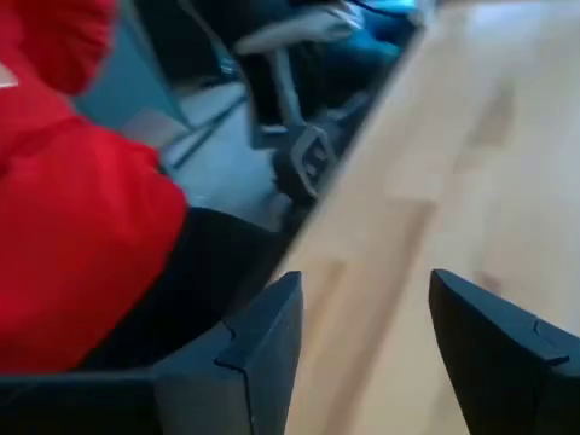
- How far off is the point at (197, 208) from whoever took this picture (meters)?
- 0.771 m
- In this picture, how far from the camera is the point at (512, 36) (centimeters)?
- 40.7 cm
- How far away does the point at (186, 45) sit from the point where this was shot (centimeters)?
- 257.8 cm
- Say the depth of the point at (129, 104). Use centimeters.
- 204.6 cm
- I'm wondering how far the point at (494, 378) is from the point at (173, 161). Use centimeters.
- 218.9 cm
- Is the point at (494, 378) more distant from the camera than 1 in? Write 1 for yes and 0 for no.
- 1
